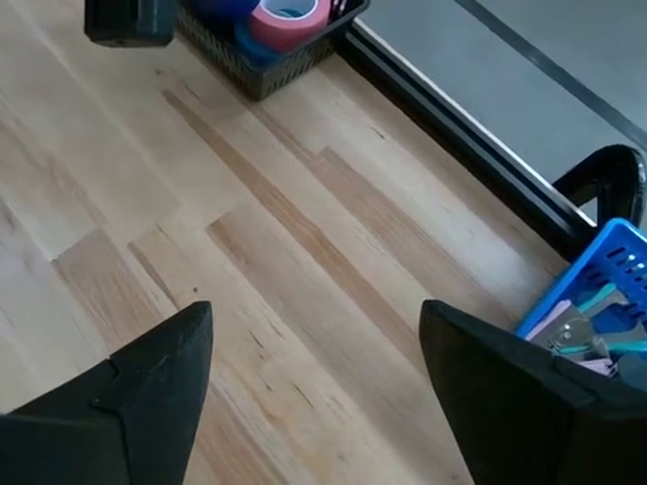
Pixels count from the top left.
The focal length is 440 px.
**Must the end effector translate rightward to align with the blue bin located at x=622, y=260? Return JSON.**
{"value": true}

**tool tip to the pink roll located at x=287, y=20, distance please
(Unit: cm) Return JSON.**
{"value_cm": 26.3}

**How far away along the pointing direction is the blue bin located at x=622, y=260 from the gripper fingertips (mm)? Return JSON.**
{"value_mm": 154}

